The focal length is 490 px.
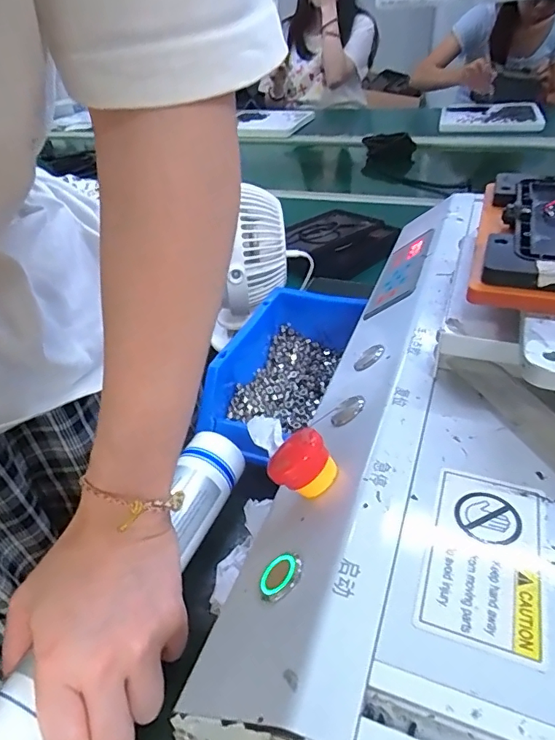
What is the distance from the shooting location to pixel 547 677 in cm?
14.0

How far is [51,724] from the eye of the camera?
0.23 m

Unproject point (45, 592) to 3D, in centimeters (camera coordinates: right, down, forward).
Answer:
(-12.4, 11.9, 25.9)

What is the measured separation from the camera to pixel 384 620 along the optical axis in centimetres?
15.5

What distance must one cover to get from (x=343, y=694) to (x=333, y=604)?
2.6cm

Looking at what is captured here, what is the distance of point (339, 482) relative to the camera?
8.48 inches

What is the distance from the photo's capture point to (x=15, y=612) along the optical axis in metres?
0.27

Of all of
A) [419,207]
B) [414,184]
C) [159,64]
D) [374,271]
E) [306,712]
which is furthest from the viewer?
[414,184]

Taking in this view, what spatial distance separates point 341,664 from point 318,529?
0.06 metres

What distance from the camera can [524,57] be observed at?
5.855ft

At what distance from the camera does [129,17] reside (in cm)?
17.5

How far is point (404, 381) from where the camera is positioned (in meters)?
0.25

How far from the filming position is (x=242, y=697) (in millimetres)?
152

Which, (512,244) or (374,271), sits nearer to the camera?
(512,244)

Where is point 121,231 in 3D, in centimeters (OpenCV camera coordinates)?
(-7.1, -6.3, 22.1)

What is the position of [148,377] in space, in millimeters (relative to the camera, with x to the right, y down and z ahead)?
(-63, 4, 239)

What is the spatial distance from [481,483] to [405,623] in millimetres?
67

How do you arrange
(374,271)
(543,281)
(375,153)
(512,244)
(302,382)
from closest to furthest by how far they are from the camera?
(543,281), (512,244), (302,382), (374,271), (375,153)

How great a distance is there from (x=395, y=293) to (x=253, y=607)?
242 millimetres

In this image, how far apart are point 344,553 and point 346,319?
335 mm

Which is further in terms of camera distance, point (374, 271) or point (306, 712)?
point (374, 271)
